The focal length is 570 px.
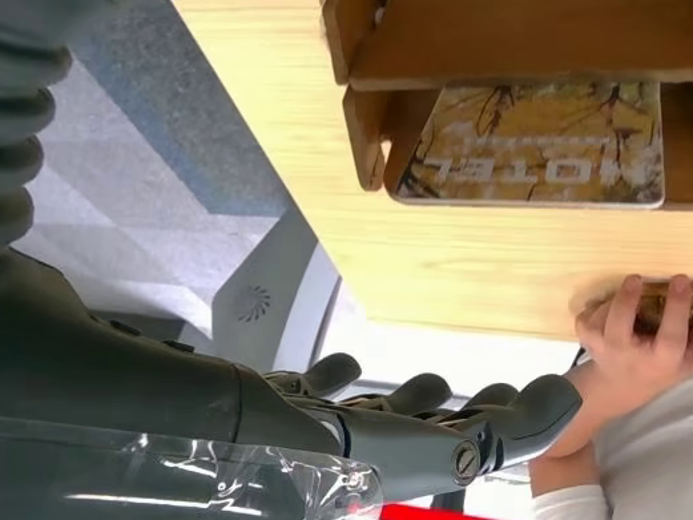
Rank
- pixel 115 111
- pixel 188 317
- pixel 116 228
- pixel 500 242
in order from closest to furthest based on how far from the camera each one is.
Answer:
pixel 500 242 → pixel 115 111 → pixel 116 228 → pixel 188 317

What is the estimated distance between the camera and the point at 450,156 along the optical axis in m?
0.131

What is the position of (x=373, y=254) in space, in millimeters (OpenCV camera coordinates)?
(25, -5, 509)

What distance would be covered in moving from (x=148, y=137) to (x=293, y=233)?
77.6cm

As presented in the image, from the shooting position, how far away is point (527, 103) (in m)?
0.140

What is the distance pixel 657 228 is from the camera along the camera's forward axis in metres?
0.386

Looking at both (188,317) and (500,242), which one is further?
(188,317)

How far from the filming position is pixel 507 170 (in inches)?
4.78

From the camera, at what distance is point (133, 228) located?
2563mm

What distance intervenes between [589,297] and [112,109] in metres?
1.757

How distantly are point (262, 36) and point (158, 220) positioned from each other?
2233 mm

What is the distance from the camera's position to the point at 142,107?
5.997 ft

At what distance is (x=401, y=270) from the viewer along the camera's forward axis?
0.523 m

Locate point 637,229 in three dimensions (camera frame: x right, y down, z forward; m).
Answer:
(0.212, -0.022, 0.394)

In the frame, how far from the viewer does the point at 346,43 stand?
6.43 inches

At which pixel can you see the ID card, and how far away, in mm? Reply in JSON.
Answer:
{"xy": [653, 299], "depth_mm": 462}

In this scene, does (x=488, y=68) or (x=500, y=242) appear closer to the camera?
(x=488, y=68)

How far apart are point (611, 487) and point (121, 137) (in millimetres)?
1831
